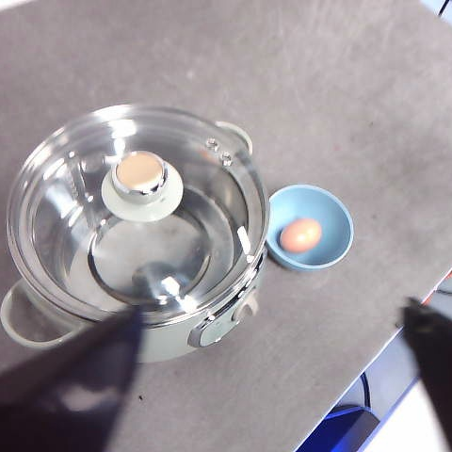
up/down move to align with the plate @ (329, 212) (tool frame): Down by 0.11 metres.
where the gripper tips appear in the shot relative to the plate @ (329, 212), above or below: Below.
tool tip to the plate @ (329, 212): 0.44 metres.
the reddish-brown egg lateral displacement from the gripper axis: Right by 0.03 metres.
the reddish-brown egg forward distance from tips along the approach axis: 0.39 metres.
